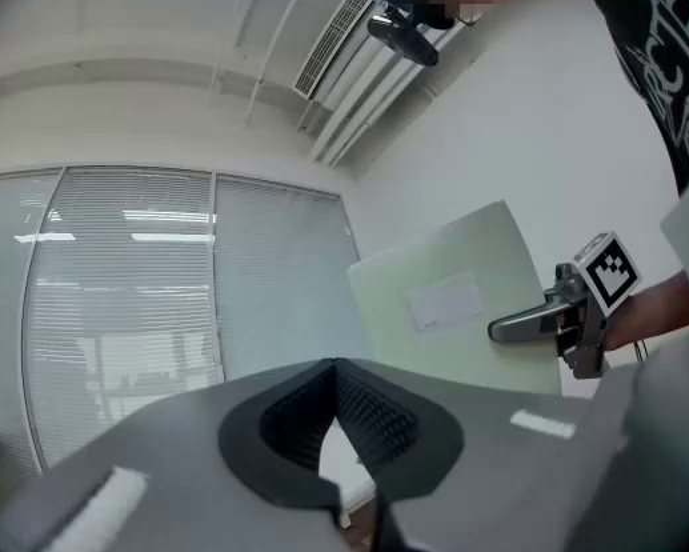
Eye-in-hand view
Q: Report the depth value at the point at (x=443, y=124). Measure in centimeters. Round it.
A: The point at (x=443, y=124) sits about 127 centimeters away.
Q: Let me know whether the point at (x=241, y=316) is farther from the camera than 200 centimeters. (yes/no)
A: no
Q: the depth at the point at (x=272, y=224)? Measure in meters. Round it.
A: 1.28 meters from the camera.
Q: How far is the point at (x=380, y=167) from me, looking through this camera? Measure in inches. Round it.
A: That's 70 inches.
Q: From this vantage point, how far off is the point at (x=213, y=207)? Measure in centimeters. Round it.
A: About 106 centimeters.
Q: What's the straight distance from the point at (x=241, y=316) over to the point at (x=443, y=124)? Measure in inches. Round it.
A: 78 inches or so.
